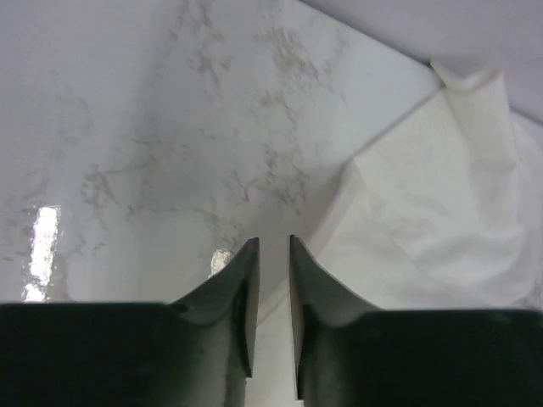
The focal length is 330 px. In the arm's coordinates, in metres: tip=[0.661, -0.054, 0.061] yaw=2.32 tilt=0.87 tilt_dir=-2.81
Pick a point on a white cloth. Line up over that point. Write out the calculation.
White cloth: pixel (433, 225)
Spot straight below the gripper: (243, 231)
Offset right in the image ≈ 0.150 m
Offset up in the image ≈ -0.008 m
Image right, in the arm's axes = (cos(yaw), sin(yaw)) = (cos(2.32), sin(2.32)) = (-0.681, 0.732)
Image up, in the arm's axes = (-sin(yaw), cos(yaw)) = (-0.732, -0.681)
Move = offset right × image right + offset up × image up = 0.150 × (-0.681, 0.732) + (-0.008) × (-0.732, -0.681) = (-0.096, 0.115) m
Target = tip + move = (0.661, -0.054) + (-0.096, 0.115) = (0.565, 0.061) m
Length of the move = √((-0.096)² + 0.115²) = 0.150 m
Lined up before the move (within 0.02 m)? 0.150 ≥ 0.02, so no
